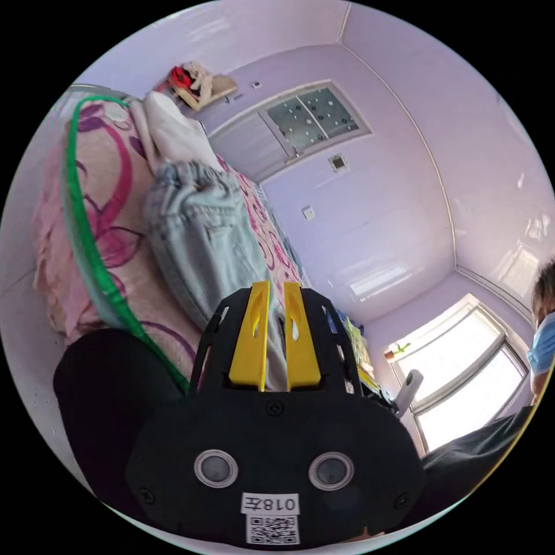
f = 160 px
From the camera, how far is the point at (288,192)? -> 178.7 centimeters
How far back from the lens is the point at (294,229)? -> 195.6 centimeters
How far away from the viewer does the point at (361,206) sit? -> 176.5 centimeters
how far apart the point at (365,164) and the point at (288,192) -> 106.6 centimeters
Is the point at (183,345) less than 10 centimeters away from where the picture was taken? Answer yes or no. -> No
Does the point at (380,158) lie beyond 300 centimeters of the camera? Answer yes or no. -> No
